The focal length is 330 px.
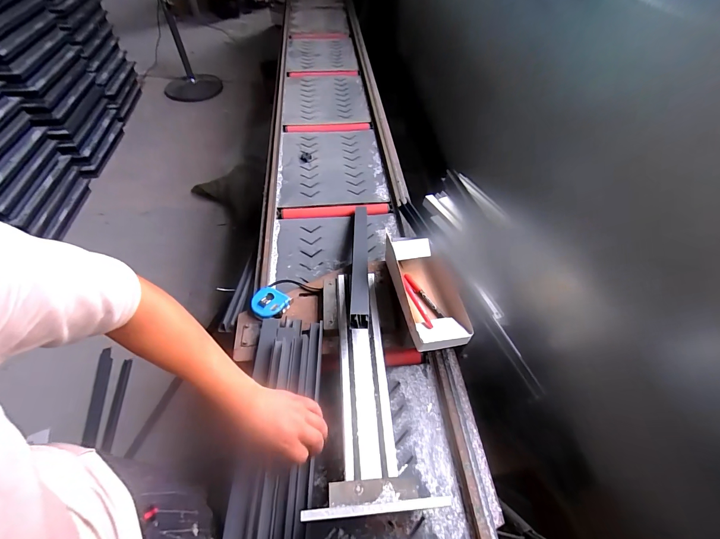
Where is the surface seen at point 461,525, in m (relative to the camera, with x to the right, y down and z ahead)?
(0.161, 0.405, 0.528)

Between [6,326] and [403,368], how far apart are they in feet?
1.91

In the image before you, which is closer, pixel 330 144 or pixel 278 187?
pixel 278 187

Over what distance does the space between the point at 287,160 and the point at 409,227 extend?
0.51 meters

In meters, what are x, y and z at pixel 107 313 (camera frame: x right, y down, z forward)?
(-0.243, 0.043, 0.322)

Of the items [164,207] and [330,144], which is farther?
[164,207]

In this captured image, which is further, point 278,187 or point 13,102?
point 13,102

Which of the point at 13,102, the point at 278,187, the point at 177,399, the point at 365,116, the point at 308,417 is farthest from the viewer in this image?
the point at 13,102

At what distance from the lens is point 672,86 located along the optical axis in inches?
60.63

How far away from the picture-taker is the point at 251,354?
64.3 cm

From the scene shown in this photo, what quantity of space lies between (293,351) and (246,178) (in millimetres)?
1581

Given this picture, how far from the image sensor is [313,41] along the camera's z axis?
169.7 cm

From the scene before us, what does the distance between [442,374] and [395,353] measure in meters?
0.10

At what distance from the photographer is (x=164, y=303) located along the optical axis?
39.0 cm

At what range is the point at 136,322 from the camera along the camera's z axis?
376 mm

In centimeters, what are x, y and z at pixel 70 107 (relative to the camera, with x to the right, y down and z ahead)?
(-174.5, -97.6, 201.3)

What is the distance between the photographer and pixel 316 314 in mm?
686

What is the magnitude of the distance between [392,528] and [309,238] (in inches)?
25.04

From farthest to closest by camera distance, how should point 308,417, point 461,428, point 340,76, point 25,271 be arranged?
point 340,76 → point 461,428 → point 308,417 → point 25,271

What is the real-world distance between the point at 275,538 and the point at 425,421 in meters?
0.30

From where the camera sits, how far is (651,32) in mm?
1383

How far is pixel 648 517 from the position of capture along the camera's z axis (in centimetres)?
69.1

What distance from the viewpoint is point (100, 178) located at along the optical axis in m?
1.99
